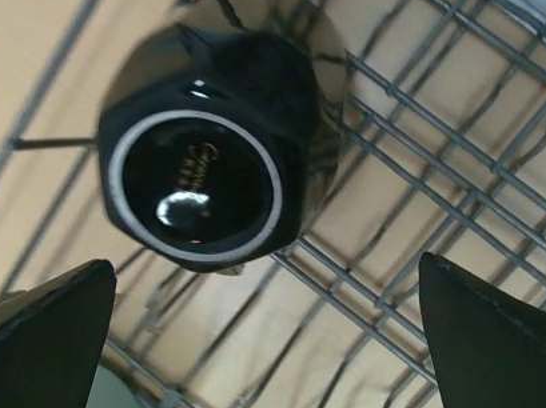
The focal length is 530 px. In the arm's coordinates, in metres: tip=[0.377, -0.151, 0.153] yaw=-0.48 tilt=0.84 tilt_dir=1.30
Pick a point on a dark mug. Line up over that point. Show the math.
Dark mug: pixel (219, 134)
Spot straight below the gripper: (327, 225)
Gap right in the image ≈ -0.007 m
Gap up in the image ≈ 0.038 m
Image right, in the arm's axes = (cos(yaw), sin(yaw)) = (cos(-0.48), sin(-0.48)) = (0.887, -0.462)
Image up, in the arm's axes = (-sin(yaw), cos(yaw)) = (0.462, 0.887)
Move = gap right · image right + gap up · image up = -0.007 · (0.887, -0.462) + 0.038 · (0.462, 0.887) = (0.011, 0.037) m
New position = tip + move = (0.377, -0.151) + (0.011, 0.037) = (0.388, -0.114) m
Distance to move = √(0.011² + 0.037²) = 0.039 m
Lined up before the move (within 0.02 m)? 0.039 ≥ 0.02, so no
